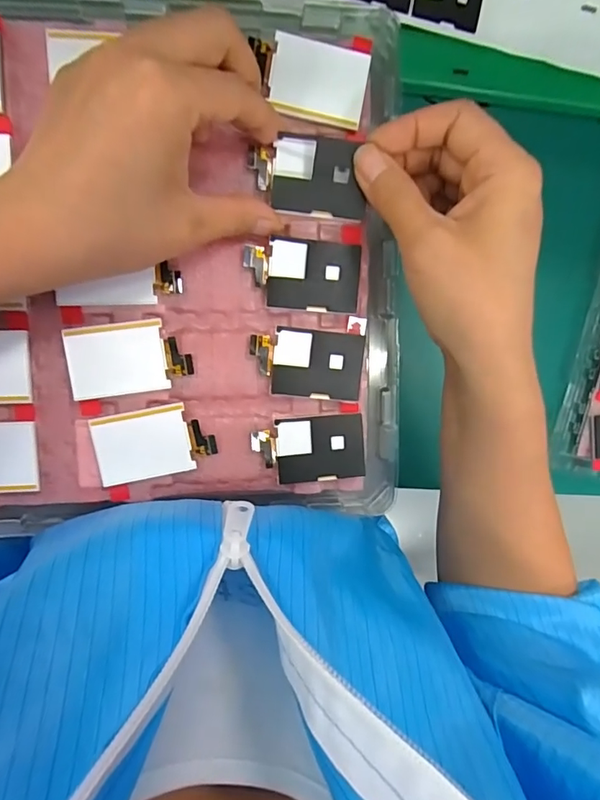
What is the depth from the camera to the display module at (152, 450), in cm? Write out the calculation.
Opposite edges: (96, 460), (213, 436)
Actual span across the view ≈ 6.1 cm
Apparent span = √((213 - 96)² + (460 - 436)²) = 119 px
Focal length ≈ 480 px
Depth = focal length × actual span / apparent span = 480 × 6.1 / 119 = 24.6 cm
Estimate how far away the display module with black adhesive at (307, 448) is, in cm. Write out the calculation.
Opposite edges: (251, 448), (363, 438)
Actual span across the view ≈ 5.9 cm
Apparent span = √((363 - 251)² + (448 - 438)²) = 112 px
Depth = focal length × actual span / apparent span = 480 × 5.9 / 112 = 25.3 cm
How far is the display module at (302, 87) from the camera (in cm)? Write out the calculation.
Opposite edges: (248, 42), (369, 72)
Actual span across the view ≈ 6.0 cm
Apparent span = √((369 - 248)² + (72 - 42)²) = 125 px
Depth = focal length × actual span / apparent span = 480 × 6.0 / 125 = 23.0 cm
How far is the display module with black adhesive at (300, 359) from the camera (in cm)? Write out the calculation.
Opposite edges: (248, 351), (363, 361)
Actual span across the view ≈ 5.9 cm
Apparent span = √((363 - 248)² + (361 - 351)²) = 115 px
Depth = focal length × actual span / apparent span = 480 × 5.9 / 115 = 24.6 cm
